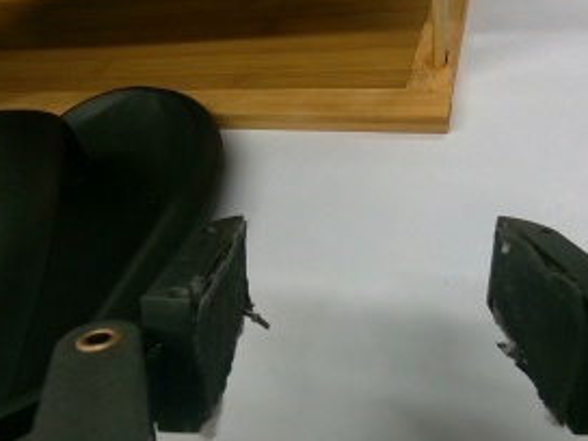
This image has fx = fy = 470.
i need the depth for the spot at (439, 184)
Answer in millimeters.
About 181mm from the camera.
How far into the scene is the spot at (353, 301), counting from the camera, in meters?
Somewhere near 0.156m.
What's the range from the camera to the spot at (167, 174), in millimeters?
It's about 194mm away.
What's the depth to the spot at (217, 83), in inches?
Depth: 10.3in.
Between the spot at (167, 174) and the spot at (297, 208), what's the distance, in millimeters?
roughly 54mm
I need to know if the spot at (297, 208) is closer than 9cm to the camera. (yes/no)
no
